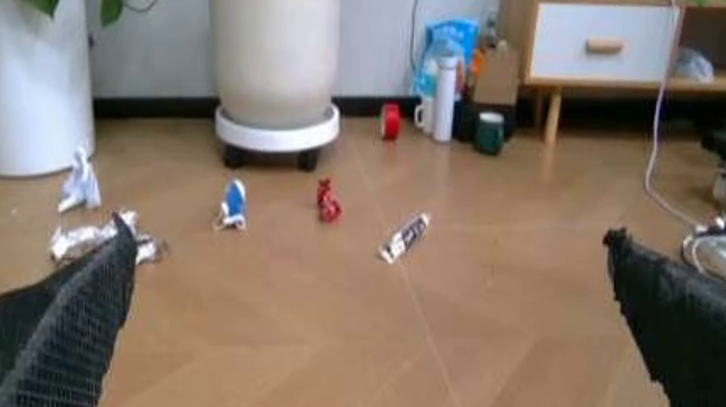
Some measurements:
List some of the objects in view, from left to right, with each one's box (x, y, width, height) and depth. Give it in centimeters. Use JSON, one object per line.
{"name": "crumpled white tissue", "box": [58, 148, 42, 66], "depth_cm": 139.4}
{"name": "blue candy wrapper", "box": [214, 178, 32, 53], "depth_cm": 135.4}
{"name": "red candy wrapper", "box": [317, 178, 26, 44], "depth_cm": 136.2}
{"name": "silver candy wrapper", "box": [380, 212, 51, 53], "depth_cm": 125.3}
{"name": "red tape roll", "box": [382, 103, 18, 38], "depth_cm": 183.6}
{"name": "white bottle", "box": [433, 56, 25, 86], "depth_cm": 180.7}
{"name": "dark green mug", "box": [475, 112, 29, 44], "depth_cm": 173.4}

